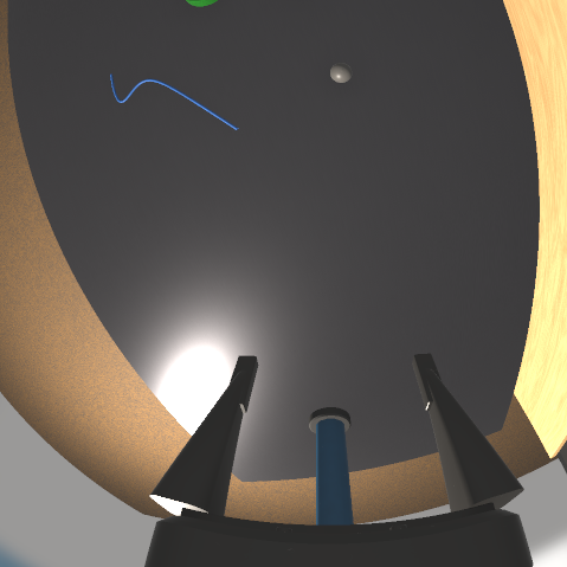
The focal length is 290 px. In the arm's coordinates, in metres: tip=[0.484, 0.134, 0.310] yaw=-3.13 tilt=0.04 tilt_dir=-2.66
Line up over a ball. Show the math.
Ball: at (341, 72)
Spot straight below the gripper: (323, 225)
Gap right in the image ≈ 0.023 m
Gap up in the image ≈ 0.197 m
Image right, in the arm's axes = (cos(yaw), sin(yaw)) = (cos(-3.13), sin(-3.13)) = (-1.000, -0.012)
Image up, in the arm's axes = (-sin(yaw), cos(yaw)) = (0.012, -1.000)
Move = gap right × image right + gap up × image up = 0.023 × (-1.000, -0.012) + 0.197 × (0.012, -1.000) = (-0.021, -0.197) m
Target = tip + move = (0.484, 0.134) + (-0.021, -0.197) = (0.463, -0.063) m
Distance to move = √((-0.021)² + (-0.197)²) = 0.198 m
Already lined up (within 0.02 m)? 0.198 ≥ 0.02, so no
